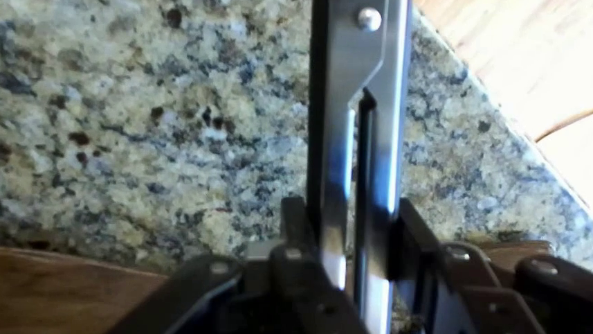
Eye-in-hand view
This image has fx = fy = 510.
Work out how far the brown wooden utensil located at column 6, row 320 is from the camera's viewpoint. Measure in cm. No need to be exact. Don't use digits.
Answer: twenty-one centimetres
Work out how far the spot at pixel column 46, row 229 is from the camera's viewpoint. Measure in cm. No need to be exact. Don't use digits.
Answer: twenty-one centimetres
Work out how far the spot at pixel column 117, row 275 is from the camera's viewpoint. Measure in cm. No need to be exact. Don't use digits.
Answer: twenty-one centimetres
Work out how far the spot at pixel column 313, row 283 is from the camera's viewpoint. Measure in cm. No need to be exact. Don't use digits.
Answer: eleven centimetres
Work out how far the spot at pixel column 485, row 91 is from the camera's viewpoint. Measure in cm. No need to be exact. Don't use digits.
Answer: twenty-five centimetres
Work out how far the spot at pixel column 301, row 325 is from the camera's viewpoint. Measure in cm. No need to be exact. Don't use digits.
Answer: nine centimetres
